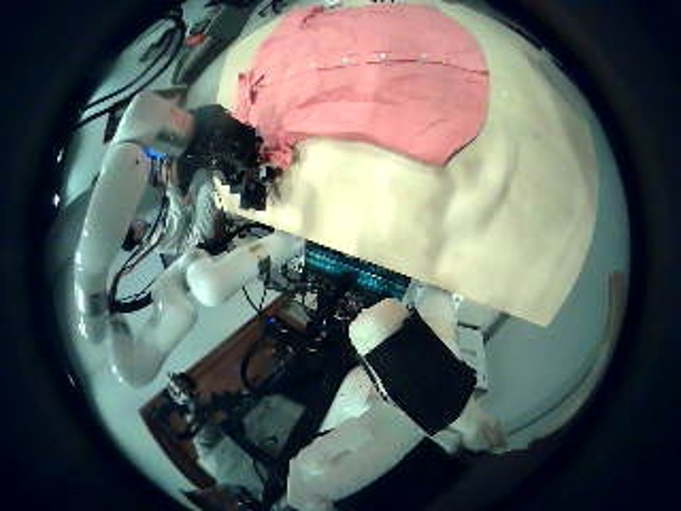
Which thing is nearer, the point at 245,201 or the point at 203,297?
the point at 203,297

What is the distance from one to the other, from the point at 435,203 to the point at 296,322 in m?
1.842

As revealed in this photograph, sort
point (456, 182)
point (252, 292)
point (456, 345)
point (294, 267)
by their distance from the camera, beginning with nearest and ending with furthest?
point (456, 345), point (456, 182), point (294, 267), point (252, 292)

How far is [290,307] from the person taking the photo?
6.117 ft

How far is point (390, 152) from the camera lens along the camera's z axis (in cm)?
24.8

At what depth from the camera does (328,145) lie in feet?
0.970

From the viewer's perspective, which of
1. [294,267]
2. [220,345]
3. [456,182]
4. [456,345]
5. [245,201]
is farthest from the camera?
[220,345]

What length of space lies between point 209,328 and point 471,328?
7.386 feet

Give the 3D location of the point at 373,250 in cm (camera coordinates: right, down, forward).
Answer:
(8.3, -0.3, 34.1)

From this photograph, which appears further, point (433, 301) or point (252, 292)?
point (252, 292)

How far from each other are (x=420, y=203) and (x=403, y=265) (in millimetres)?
130

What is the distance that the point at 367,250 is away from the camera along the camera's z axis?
0.349 m

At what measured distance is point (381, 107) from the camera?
21.3 centimetres

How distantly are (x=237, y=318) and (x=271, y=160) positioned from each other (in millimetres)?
1599

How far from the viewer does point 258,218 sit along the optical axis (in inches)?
19.43

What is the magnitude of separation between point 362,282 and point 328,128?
386 mm

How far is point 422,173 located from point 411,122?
0.089 metres

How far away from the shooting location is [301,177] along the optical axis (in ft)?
1.176

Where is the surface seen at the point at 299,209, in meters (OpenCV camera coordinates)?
(-0.093, -0.107, 0.398)

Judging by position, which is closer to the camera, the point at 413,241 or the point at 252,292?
the point at 413,241

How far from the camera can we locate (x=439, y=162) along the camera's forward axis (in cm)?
19.7

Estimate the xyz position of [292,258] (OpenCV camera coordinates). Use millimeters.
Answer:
(-133, 23, 491)

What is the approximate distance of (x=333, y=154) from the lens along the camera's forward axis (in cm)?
30.0
